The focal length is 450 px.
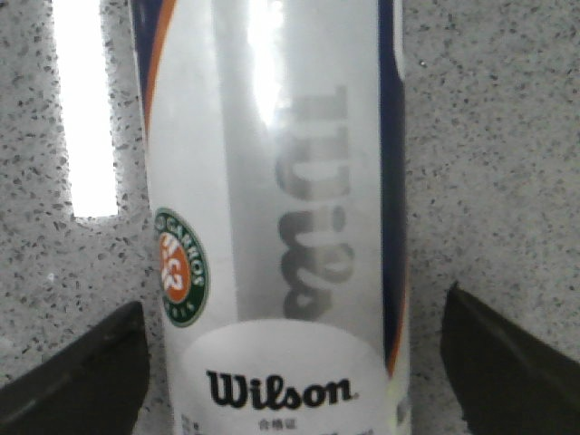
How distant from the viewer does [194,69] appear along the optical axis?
7.8 cm

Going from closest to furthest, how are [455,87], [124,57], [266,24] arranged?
[266,24]
[124,57]
[455,87]

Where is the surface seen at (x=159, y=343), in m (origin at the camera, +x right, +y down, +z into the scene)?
(-0.048, 0.051, 0.170)

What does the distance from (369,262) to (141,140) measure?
0.105 m

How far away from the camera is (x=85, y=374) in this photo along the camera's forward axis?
83 mm

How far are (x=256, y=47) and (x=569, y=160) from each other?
177 mm

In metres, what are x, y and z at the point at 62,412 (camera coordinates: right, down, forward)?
(-0.037, 0.034, 0.075)

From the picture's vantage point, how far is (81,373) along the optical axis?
0.082 m

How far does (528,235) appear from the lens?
0.647 feet

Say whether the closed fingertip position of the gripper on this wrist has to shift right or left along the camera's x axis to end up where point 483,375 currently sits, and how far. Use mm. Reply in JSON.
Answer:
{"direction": "right", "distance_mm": 38}

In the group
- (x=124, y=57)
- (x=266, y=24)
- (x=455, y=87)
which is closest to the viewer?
(x=266, y=24)

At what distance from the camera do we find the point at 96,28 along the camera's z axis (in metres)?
0.151

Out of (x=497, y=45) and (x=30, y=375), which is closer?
(x=30, y=375)

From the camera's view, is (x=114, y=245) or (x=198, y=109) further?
(x=114, y=245)

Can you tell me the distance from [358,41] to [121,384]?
8.5 cm

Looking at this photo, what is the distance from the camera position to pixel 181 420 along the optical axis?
0.316 feet

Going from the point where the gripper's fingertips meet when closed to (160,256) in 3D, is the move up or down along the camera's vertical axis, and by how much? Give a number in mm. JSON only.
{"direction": "up", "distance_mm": 21}

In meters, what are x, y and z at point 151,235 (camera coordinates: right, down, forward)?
(-0.050, 0.010, 0.164)

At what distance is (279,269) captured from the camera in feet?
0.270

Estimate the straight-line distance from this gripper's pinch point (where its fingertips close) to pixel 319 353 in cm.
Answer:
3.1

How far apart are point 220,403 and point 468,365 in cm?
5.5

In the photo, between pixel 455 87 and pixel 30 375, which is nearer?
pixel 30 375

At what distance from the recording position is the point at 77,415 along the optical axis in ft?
0.263

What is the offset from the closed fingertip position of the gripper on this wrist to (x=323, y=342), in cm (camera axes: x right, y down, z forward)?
(0.4, -0.6, -3.1)

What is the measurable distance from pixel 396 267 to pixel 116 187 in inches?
4.28

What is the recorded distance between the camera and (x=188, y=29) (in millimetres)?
76

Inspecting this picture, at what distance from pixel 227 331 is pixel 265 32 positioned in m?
0.054
